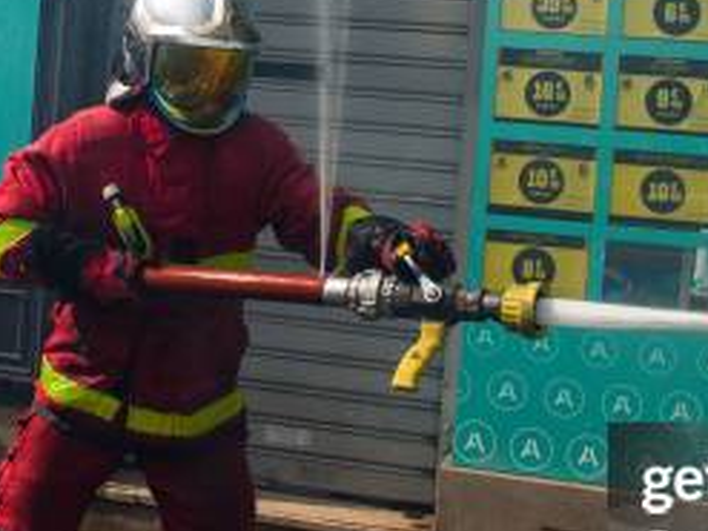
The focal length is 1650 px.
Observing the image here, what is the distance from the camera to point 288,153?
4.74 meters

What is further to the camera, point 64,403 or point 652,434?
point 652,434

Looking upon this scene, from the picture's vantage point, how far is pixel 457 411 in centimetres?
665

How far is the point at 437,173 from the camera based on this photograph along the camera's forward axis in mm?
6958

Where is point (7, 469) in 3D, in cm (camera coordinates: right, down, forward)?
(-96, 57, 466)

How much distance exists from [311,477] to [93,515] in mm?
946

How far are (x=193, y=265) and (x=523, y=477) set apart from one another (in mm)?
2386

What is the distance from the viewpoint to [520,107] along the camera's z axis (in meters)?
6.58

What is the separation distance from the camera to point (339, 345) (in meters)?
7.11

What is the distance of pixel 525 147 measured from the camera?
21.6 feet

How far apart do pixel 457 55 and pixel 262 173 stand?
2399 millimetres

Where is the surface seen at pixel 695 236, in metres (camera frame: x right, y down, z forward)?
(1.32, -0.11, 6.33)

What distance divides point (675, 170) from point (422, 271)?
7.54ft

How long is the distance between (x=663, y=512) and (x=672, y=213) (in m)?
1.15

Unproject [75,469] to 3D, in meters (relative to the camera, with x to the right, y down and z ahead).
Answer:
(-0.76, 0.56, 4.60)

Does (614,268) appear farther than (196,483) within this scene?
Yes

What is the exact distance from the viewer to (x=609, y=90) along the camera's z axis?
6.46 m

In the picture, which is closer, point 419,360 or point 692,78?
point 419,360

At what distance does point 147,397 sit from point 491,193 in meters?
2.46

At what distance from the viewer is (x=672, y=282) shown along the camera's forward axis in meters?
6.37

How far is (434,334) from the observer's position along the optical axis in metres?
4.50
